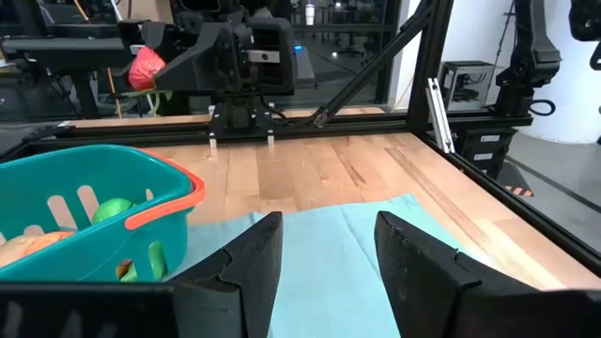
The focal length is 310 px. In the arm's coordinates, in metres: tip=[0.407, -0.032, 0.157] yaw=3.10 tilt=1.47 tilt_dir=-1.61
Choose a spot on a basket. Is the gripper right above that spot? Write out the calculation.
Basket: pixel (93, 203)
Spot straight below the gripper: below the image
Error right in the image ≈ -0.239 m
Error up in the image ≈ 0.186 m
Image right, in the arm's axes = (cos(yaw), sin(yaw)) = (cos(3.10), sin(3.10)) = (-0.999, 0.042)
Image up, in the arm's axes = (-sin(yaw), cos(yaw)) = (-0.042, -0.999)
Move = error right × image right + error up × image up = -0.239 × (-0.999, 0.042) + 0.186 × (-0.042, -0.999) = (0.231, -0.196) m
Target = tip + move = (0.407, -0.032) + (0.231, -0.196) = (0.638, -0.228) m
Length of the move = √(0.231² + (-0.196)²) = 0.303 m
Lined up (within 0.02 m)? 0.303 ≥ 0.02, so no
